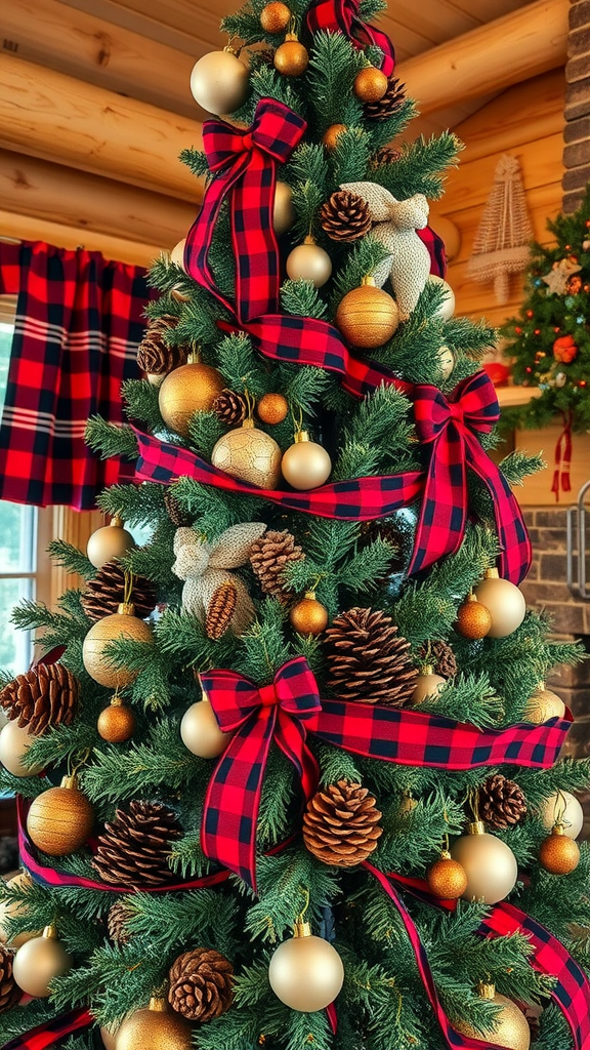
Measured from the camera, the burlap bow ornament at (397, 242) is 4.6 feet away.
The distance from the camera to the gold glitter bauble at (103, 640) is 4.4 feet.
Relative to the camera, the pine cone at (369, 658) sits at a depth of 4.1 feet.
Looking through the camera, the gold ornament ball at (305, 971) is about 3.6 feet away.
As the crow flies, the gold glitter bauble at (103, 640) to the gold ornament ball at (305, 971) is 1.4 feet.
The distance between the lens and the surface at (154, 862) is 4.1 feet.
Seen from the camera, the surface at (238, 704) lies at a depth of 4.0 feet.
